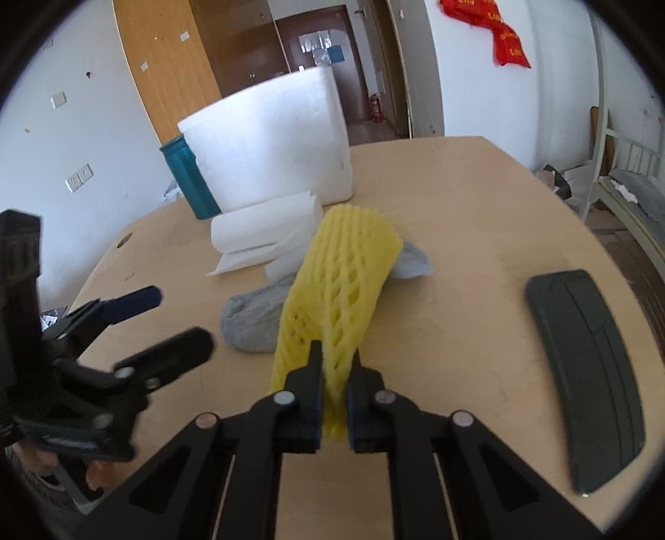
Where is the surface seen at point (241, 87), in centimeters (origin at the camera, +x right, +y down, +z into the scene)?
(-67.7, -144.1, 138.7)

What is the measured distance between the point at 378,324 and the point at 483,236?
0.444ft

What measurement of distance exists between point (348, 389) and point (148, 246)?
0.467m

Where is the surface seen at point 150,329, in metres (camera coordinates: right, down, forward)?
(-0.202, 0.052, 0.226)

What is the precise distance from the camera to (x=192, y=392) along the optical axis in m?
0.165

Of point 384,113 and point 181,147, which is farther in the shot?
point 384,113

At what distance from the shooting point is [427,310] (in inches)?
6.72

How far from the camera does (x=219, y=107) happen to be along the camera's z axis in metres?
0.198

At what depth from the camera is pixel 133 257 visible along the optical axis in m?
0.372

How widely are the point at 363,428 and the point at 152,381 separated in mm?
84

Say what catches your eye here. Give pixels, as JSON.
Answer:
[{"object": "yellow foam net sleeve", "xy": [336, 286]}]

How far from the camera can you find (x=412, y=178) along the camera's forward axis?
0.995 ft

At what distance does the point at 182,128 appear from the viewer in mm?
210

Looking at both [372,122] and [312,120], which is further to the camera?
[372,122]

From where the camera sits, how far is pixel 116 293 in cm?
30.4

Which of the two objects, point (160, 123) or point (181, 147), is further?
point (160, 123)

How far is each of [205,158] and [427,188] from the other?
0.265 m

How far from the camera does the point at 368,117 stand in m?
3.305
